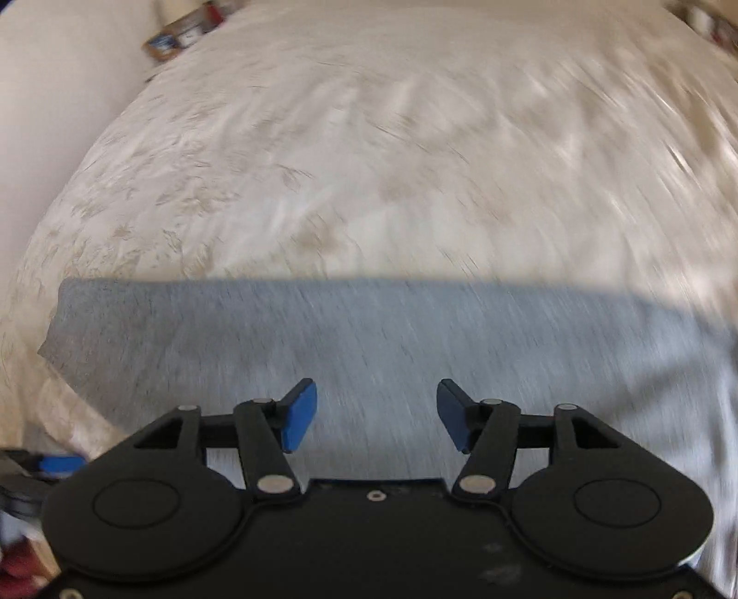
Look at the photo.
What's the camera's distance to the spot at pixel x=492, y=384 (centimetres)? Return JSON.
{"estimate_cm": 21}

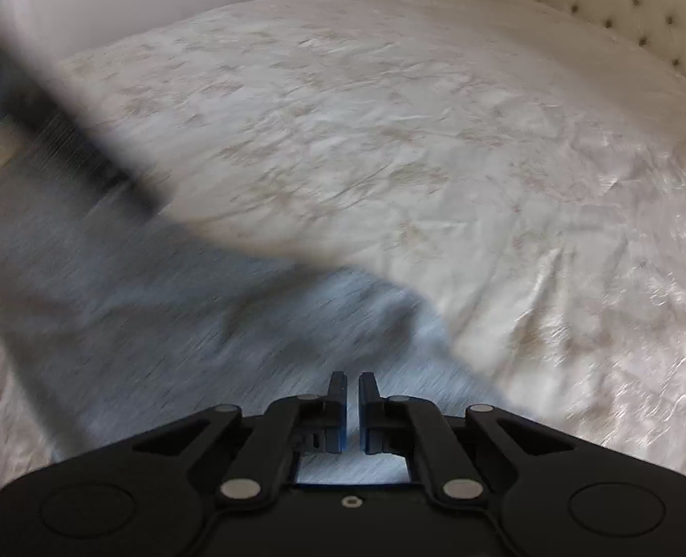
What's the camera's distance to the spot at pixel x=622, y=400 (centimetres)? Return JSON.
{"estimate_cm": 21}

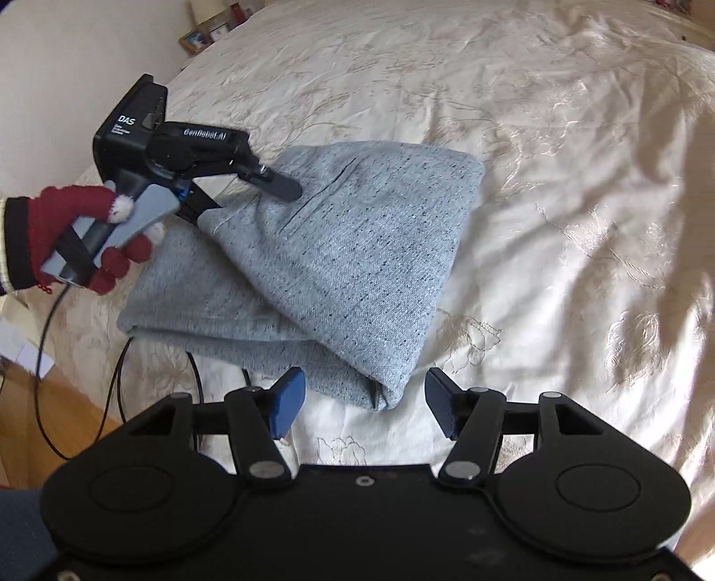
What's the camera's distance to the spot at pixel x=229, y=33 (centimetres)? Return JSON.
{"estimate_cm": 112}

